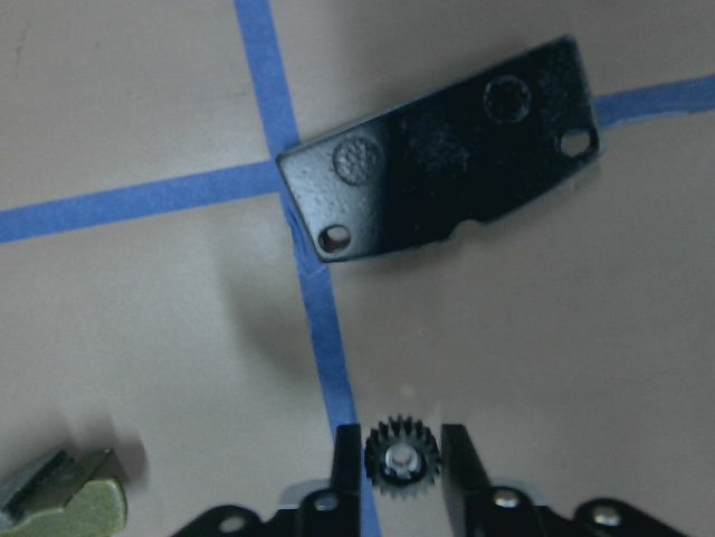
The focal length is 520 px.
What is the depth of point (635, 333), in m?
0.171
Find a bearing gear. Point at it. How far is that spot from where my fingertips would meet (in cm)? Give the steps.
Where the fingertips would meet: pixel (400, 456), depth ≈ 16.0 cm
Bearing gear: pixel (400, 448), depth ≈ 14.8 cm
Forward = object depth - fingertip depth = 14.8 - 16.0 = -1.2 cm
Right of the fingertips ≈ -0.1 cm
Down from the fingertips ≈ -0.7 cm
Total distance = √(forward² + right² + down²) = √((-1.2)² + (-0.1)² + (-0.7)²) = 1.4 cm
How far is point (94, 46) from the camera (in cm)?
15.1
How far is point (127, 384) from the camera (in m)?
0.175
